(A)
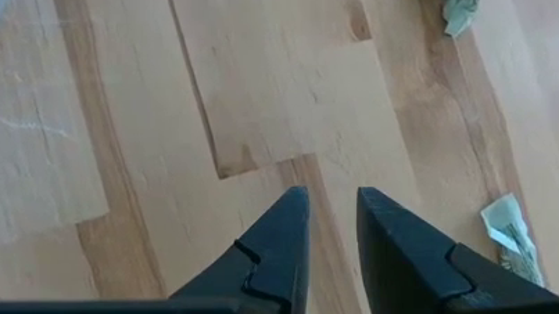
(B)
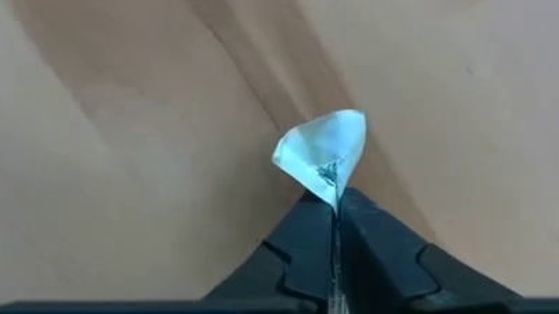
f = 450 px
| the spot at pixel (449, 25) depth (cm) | 11.3 |
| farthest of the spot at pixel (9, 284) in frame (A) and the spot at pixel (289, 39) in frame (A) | spot at pixel (289, 39) in frame (A) |
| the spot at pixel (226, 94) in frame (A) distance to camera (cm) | 19.4 |
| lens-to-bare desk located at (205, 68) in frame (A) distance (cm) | 19.2 |
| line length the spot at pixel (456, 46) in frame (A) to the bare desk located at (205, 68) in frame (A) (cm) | 12.6 |
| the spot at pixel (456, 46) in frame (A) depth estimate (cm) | 22.3 |
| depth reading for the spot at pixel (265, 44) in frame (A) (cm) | 19.9 |
